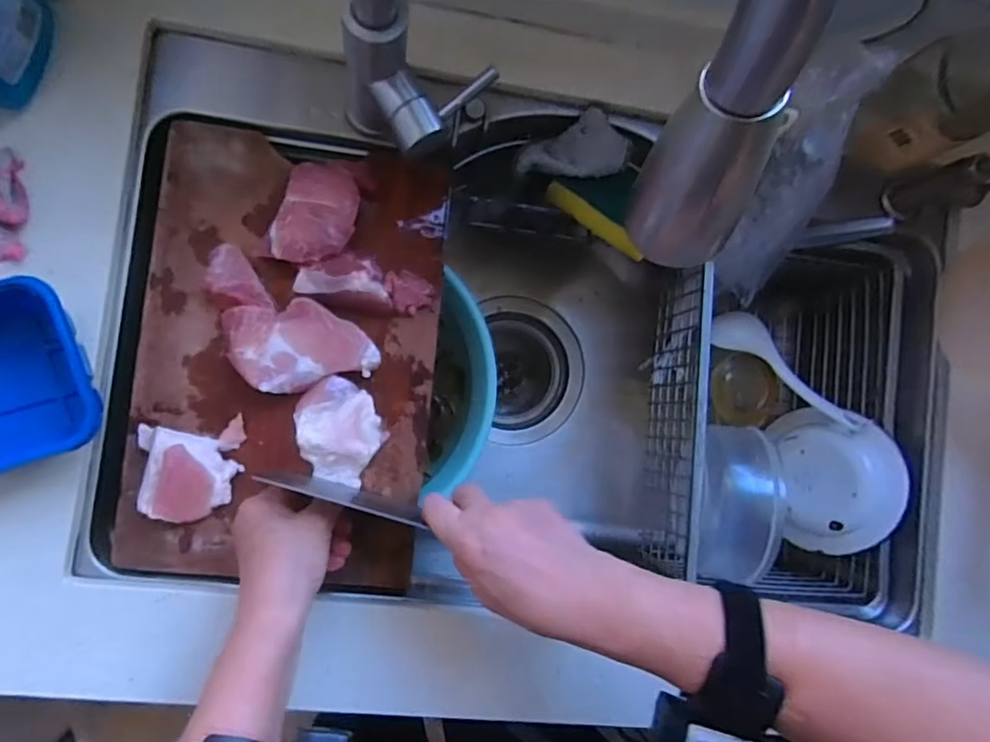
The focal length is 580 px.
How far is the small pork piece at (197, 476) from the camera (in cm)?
46.3
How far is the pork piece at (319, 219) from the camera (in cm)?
48.3
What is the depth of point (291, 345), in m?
0.461
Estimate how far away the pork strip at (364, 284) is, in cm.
48.8
